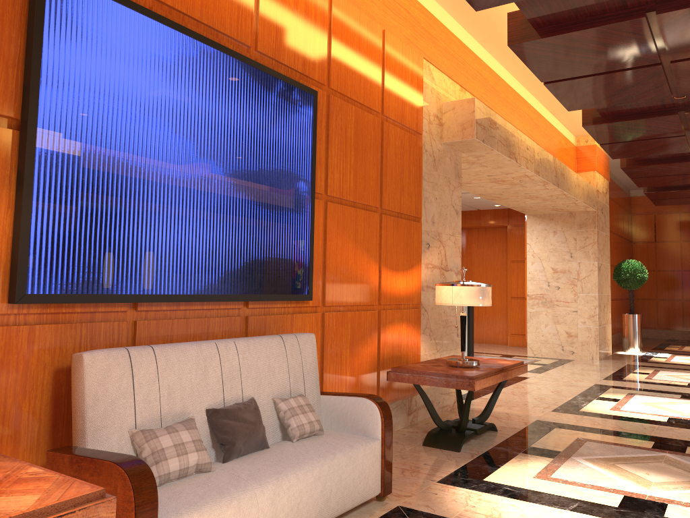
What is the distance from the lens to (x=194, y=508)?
90.0 inches

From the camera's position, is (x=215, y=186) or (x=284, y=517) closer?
(x=284, y=517)

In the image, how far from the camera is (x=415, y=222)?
5504 millimetres

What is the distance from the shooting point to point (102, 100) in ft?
9.01

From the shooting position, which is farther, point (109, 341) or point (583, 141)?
point (583, 141)

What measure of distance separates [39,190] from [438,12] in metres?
4.85

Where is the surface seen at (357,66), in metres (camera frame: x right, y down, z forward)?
(0.10, -1.34, 4.73)

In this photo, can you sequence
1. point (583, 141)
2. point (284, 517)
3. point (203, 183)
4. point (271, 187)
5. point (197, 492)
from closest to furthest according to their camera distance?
point (197, 492) < point (284, 517) < point (203, 183) < point (271, 187) < point (583, 141)

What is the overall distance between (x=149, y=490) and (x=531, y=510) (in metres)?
2.24

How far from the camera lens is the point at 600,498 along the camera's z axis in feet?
11.7

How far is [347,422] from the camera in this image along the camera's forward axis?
3545 mm

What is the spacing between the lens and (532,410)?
6169mm

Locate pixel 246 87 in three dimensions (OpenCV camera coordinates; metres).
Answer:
(-0.59, -0.88, 3.57)

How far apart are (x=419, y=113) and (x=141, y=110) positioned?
3.25 metres

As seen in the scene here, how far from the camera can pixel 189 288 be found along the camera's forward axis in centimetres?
314

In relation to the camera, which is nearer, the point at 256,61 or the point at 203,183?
the point at 203,183

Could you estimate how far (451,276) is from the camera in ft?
20.6

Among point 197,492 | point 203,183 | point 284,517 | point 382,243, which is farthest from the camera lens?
point 382,243

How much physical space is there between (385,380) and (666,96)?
166 inches

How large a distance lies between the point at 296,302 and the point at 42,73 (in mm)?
2083

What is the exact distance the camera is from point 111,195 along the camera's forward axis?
277 cm

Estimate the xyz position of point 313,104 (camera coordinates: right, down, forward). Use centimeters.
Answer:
(-22, -90, 413)

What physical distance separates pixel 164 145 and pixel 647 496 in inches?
137
